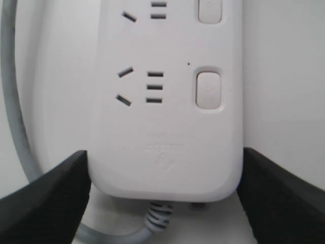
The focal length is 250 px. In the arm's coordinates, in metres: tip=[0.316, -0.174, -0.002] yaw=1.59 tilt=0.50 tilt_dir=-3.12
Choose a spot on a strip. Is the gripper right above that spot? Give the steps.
Strip: pixel (162, 127)
Spot straight below the gripper: (165, 177)
Offset right in the image ≈ -0.002 m
Offset up in the image ≈ 0.023 m
Image right, in the arm's axes = (cos(yaw), sin(yaw)) = (cos(1.59), sin(1.59)) = (-0.019, 1.000)
Image up, in the arm's axes = (-sin(yaw), cos(yaw)) = (-1.000, -0.019)
Move = offset right * image right + offset up * image up = -0.002 * (-0.019, 1.000) + 0.023 * (-1.000, -0.019) = (-0.023, -0.002) m
Target = tip + move = (0.316, -0.174) + (-0.023, -0.002) = (0.293, -0.176) m
Length of the move = sqrt((-0.023)^2 + (-0.002)^2) = 0.023 m
Lined up (within 0.02 m)? 0.023 >= 0.02, so no
